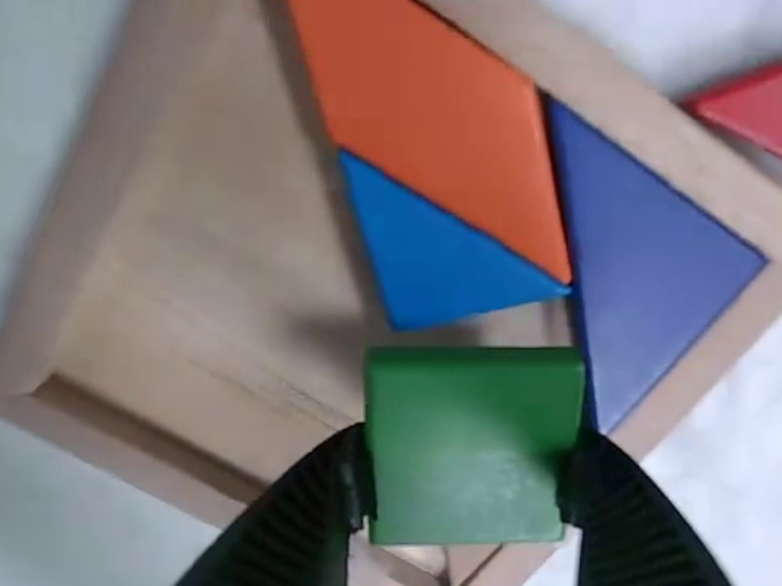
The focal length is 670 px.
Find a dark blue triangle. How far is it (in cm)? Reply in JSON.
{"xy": [641, 284], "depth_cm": 12.2}
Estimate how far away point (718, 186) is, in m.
0.115
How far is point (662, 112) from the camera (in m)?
0.110
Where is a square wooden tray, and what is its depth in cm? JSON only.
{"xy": [91, 350], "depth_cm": 13.9}
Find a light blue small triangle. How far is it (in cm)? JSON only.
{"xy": [433, 253], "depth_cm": 11.9}
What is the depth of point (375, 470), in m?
0.119
